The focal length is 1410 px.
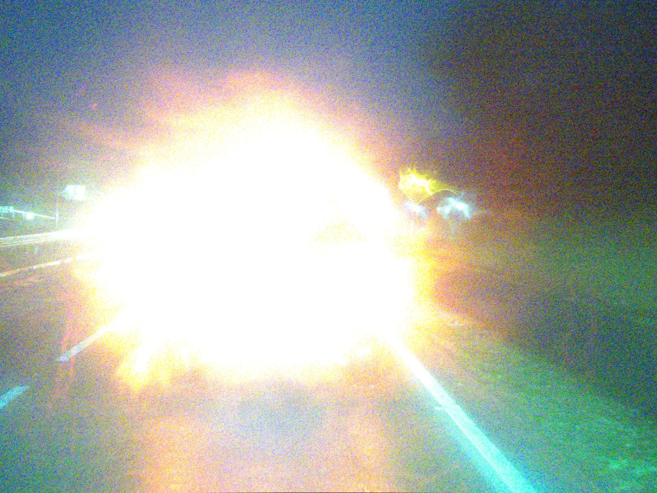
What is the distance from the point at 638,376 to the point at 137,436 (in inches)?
209

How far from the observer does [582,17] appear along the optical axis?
40063 mm

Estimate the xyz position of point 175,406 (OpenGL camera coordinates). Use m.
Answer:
(-1.23, -1.27, -11.27)

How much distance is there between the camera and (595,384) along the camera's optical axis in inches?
442

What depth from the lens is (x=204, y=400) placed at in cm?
1132

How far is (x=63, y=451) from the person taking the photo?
906cm

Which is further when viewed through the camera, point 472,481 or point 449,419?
point 449,419

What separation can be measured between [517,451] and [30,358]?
721 cm

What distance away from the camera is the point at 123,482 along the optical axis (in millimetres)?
8072

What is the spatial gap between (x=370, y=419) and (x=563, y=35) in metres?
31.5

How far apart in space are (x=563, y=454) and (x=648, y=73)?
91.8ft

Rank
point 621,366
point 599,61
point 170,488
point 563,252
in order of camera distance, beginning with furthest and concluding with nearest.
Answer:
point 599,61, point 563,252, point 621,366, point 170,488

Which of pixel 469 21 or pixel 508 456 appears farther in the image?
pixel 469 21

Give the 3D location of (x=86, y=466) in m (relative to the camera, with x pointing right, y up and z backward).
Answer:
(-1.47, -1.33, -8.56)

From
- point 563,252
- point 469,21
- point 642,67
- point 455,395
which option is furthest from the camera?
point 469,21

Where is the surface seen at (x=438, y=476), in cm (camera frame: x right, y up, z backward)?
(65, -136, -839)

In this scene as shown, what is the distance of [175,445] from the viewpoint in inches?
366

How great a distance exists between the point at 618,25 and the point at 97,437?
32929mm

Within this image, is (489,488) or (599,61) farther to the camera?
(599,61)

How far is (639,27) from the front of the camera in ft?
119

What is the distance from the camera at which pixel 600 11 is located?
4006 centimetres

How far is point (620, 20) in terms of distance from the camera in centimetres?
4022

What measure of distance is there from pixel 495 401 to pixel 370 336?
3.67 ft
